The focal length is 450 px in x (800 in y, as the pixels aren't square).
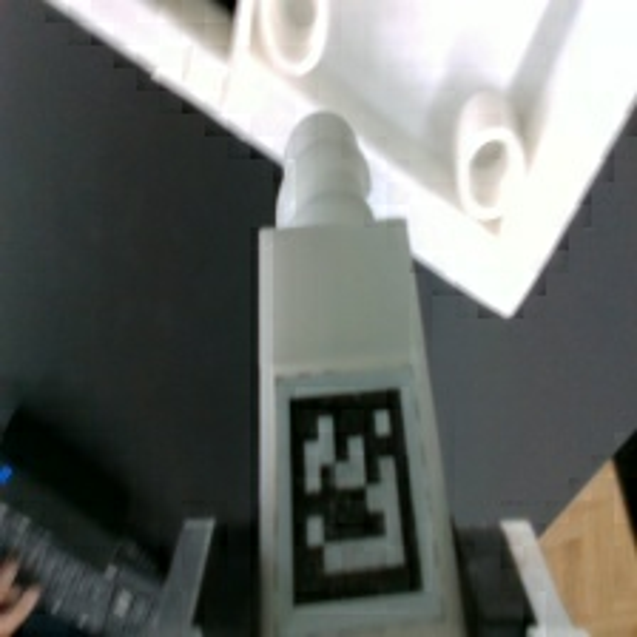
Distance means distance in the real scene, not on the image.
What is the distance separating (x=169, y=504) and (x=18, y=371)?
0.481 feet

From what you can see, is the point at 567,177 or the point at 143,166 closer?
the point at 567,177

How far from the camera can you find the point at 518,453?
373 mm

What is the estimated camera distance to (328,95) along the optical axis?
0.25 m

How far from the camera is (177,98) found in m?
0.27

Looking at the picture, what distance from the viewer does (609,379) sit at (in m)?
0.34

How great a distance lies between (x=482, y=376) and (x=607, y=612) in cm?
178.9

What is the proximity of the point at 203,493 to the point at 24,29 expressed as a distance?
0.864ft

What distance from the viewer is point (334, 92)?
0.25 m

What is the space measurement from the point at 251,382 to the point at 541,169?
22.9cm

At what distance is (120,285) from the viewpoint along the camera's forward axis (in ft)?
1.11

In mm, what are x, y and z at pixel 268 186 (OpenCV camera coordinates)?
(-36, -47, 294)

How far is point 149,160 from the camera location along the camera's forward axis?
0.29m

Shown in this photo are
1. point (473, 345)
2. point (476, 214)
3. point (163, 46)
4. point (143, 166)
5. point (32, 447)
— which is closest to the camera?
point (163, 46)

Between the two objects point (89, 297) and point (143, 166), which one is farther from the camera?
point (89, 297)

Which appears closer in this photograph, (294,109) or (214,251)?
(294,109)

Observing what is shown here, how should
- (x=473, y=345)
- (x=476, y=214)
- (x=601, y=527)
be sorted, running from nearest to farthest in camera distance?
(x=476, y=214)
(x=473, y=345)
(x=601, y=527)

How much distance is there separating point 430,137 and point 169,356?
0.23 metres

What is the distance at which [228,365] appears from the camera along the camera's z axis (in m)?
0.36

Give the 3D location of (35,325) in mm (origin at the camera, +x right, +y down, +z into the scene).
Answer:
(-229, 5, 359)

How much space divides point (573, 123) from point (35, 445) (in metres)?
0.44

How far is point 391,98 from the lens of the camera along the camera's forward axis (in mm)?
261

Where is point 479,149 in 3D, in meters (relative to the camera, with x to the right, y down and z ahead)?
(0.092, -0.054, 0.264)
